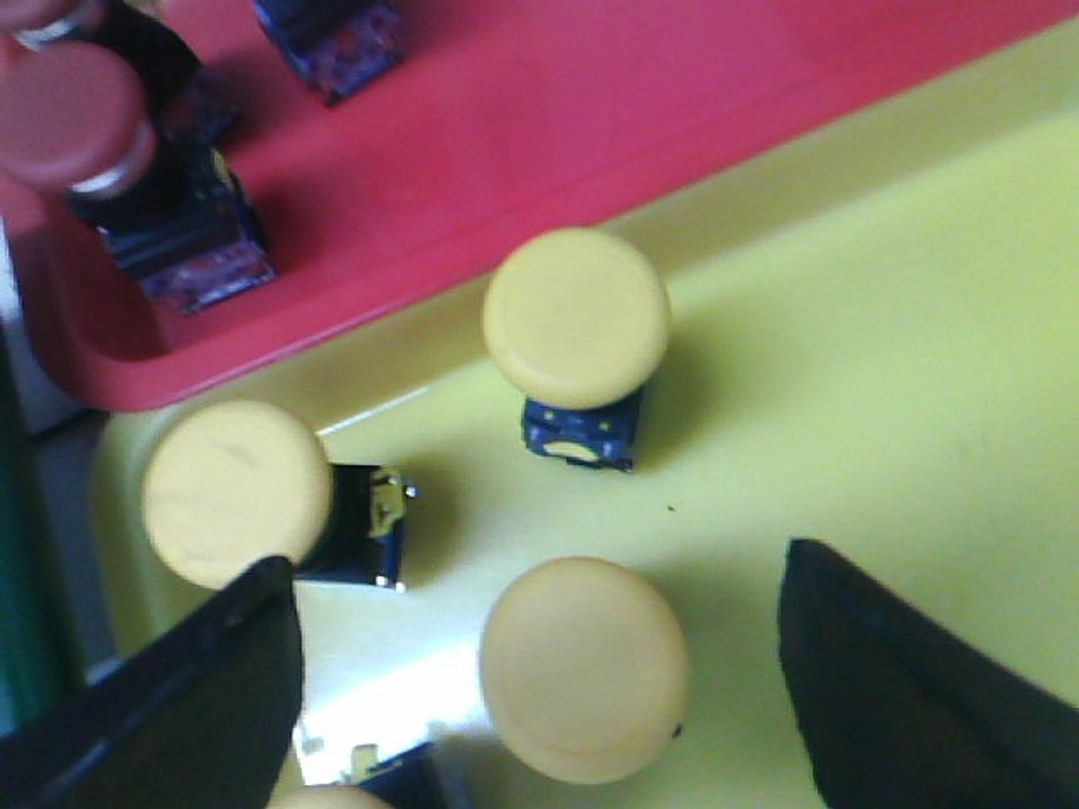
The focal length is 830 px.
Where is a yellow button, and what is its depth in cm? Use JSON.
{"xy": [582, 669], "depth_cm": 15.0}
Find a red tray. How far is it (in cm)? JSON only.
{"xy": [557, 118], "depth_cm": 27.0}
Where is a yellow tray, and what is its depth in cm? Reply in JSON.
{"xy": [911, 337], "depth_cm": 23.6}
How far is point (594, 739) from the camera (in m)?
0.147
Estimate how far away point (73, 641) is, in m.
0.180
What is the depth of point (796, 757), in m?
0.209
